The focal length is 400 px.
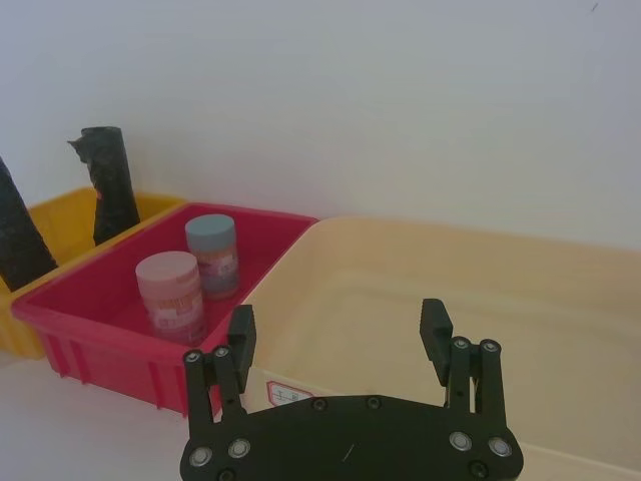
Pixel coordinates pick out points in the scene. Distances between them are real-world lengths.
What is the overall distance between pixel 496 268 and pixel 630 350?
129mm

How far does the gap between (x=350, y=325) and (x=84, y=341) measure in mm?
225

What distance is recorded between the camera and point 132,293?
0.409 meters

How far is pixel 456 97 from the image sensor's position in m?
0.352

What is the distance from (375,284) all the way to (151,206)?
0.303m

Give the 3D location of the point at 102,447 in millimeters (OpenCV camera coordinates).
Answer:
(-151, 146, 276)

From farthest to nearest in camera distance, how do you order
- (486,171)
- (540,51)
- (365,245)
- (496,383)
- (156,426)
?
(365,245) → (486,171) → (540,51) → (156,426) → (496,383)

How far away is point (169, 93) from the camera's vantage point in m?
0.450

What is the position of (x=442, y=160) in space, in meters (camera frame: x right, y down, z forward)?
(0.122, -0.078, 0.384)

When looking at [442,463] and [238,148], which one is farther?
[238,148]

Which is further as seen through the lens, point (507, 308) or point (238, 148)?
point (238, 148)

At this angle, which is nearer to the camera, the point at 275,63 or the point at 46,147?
the point at 275,63

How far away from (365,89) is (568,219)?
0.227 metres

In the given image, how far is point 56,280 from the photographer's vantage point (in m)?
0.326

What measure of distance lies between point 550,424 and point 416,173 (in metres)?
0.242

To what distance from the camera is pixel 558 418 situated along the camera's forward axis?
293mm

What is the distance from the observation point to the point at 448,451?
0.102 meters

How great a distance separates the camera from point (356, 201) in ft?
1.426

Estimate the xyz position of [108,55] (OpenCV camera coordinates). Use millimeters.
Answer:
(-242, -215, 453)

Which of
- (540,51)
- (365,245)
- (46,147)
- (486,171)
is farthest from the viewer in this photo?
(46,147)

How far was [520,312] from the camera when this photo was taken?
1.277 feet

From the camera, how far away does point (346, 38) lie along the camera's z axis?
358mm

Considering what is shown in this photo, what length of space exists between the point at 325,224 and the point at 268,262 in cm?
9.3
